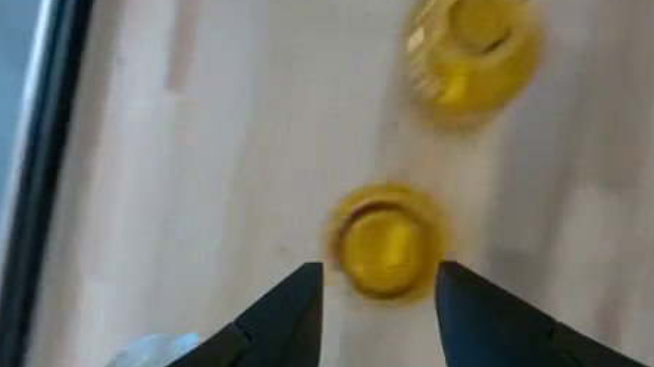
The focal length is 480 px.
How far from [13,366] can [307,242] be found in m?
0.254

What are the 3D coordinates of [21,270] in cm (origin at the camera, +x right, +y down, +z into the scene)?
(-22.7, 6.5, 35.5)

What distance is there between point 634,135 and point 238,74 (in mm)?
256

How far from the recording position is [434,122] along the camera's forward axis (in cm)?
27.8

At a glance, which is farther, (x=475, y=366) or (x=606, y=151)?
(x=606, y=151)

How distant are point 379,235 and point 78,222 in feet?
0.924

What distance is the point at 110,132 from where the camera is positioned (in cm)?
36.1

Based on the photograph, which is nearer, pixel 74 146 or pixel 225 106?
pixel 225 106

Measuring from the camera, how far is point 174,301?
30.1 cm

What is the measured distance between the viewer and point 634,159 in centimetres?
29.9

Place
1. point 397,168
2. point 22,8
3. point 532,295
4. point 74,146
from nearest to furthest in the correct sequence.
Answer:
point 397,168 < point 532,295 < point 74,146 < point 22,8

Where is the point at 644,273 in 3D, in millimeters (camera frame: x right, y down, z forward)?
(203, 58, 293)

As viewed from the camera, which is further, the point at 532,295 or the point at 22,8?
the point at 22,8

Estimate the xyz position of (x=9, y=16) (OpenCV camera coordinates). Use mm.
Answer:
(-902, -474, 1389)

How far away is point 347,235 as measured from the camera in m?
0.172

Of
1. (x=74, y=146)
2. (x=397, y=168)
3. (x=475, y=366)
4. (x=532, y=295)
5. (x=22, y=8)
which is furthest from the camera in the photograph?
(x=22, y=8)

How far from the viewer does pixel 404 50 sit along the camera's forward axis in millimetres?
283

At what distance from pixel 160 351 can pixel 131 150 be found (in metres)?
0.151

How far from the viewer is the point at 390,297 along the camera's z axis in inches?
6.65

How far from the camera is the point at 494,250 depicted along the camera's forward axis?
31.0 cm

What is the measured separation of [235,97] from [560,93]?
211mm

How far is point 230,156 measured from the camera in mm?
300

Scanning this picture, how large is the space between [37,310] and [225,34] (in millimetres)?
252
